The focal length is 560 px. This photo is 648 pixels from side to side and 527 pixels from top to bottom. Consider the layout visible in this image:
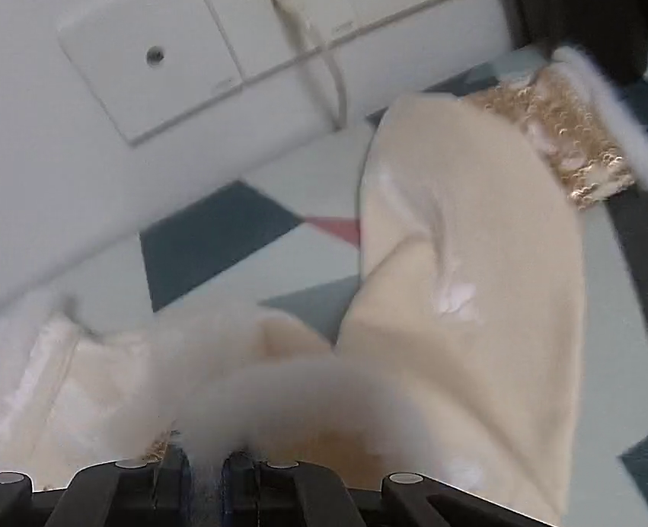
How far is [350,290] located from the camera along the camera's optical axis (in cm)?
39.1

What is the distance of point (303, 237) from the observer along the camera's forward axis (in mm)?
413

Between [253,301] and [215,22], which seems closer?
[215,22]

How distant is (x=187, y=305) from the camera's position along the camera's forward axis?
1.323 ft

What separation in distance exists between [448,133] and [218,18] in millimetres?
186

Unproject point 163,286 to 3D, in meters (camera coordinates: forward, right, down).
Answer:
(0.408, -0.117, 0.017)

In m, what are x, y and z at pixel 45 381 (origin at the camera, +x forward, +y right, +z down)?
(0.388, -0.209, 0.089)

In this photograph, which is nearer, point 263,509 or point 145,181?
point 263,509

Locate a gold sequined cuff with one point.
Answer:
(563, 129)

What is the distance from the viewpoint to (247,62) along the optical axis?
33.5 cm

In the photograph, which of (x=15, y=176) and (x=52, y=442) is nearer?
(x=15, y=176)

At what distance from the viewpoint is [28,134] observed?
30.2cm

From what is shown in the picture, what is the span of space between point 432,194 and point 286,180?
0.361 ft

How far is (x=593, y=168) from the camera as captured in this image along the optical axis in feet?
1.312

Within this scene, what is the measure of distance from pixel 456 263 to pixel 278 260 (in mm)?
127

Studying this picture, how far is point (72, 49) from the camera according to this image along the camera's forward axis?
283 millimetres

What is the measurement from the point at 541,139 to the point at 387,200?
131mm

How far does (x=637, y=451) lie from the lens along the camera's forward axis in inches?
10.00
